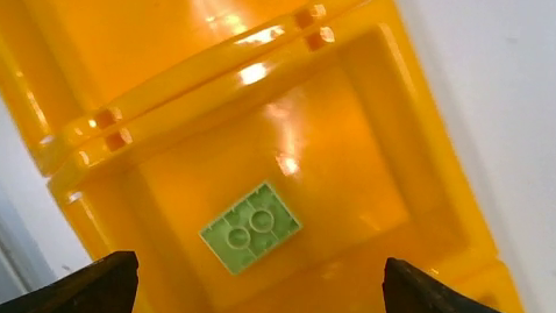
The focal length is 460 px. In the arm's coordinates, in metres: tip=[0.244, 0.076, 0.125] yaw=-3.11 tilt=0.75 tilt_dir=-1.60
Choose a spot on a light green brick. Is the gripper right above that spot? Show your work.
Light green brick: pixel (258, 222)
Where the gripper would land: (255, 223)
Offset right in the image ≈ 0.002 m
Offset up in the image ≈ 0.000 m
Image right, in the arm's axes = (cos(yaw), sin(yaw)) = (cos(-3.11), sin(-3.11)) = (-1.000, -0.032)
Image up, in the arm's axes = (-sin(yaw), cos(yaw)) = (0.032, -1.000)
Move = offset right × image right + offset up × image up = 0.002 × (-1.000, -0.032) + 0.000 × (0.032, -1.000) = (-0.002, 0.000) m
Goal = tip + move = (0.244, 0.076) + (-0.002, 0.000) = (0.242, 0.076) m
Distance to move = √((-0.002)² + 0.000²) = 0.002 m
Lined up (within 0.02 m)? 0.002 < 0.02, so yes
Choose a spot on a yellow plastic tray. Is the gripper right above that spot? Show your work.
Yellow plastic tray: pixel (75, 19)
Where the gripper would land: (255, 223)
Offset right in the image ≈ -0.097 m
Offset up in the image ≈ 0.108 m
Image right, in the arm's axes = (cos(yaw), sin(yaw)) = (cos(-3.11), sin(-3.11)) = (-1.000, -0.032)
Image up, in the arm's axes = (-sin(yaw), cos(yaw)) = (0.032, -1.000)
Move = offset right × image right + offset up × image up = -0.097 × (-1.000, -0.032) + 0.108 × (0.032, -1.000) = (0.100, -0.105) m
Goal = tip + move = (0.244, 0.076) + (0.100, -0.105) = (0.344, -0.029) m
Distance to move = √(0.100² + (-0.105)²) = 0.145 m
Lined up (within 0.02 m)? 0.145 ≥ 0.02, so no
